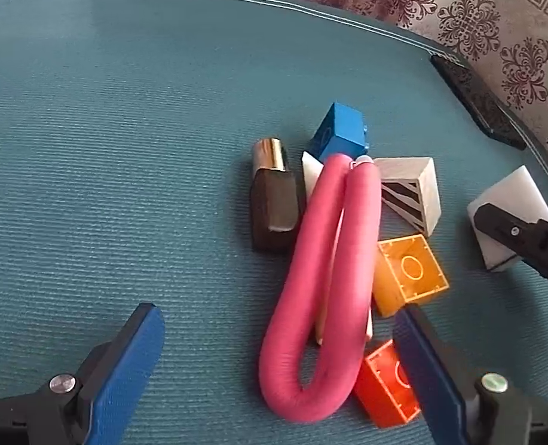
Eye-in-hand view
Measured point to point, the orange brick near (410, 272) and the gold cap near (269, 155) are 0.090 metres apart.
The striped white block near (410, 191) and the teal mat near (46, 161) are 0.196 metres apart.
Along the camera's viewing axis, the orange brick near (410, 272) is 0.165 metres out.
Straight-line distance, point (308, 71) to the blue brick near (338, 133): 0.126 metres.
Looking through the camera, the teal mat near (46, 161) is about 0.157 metres away.
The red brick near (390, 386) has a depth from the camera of 0.123 metres.
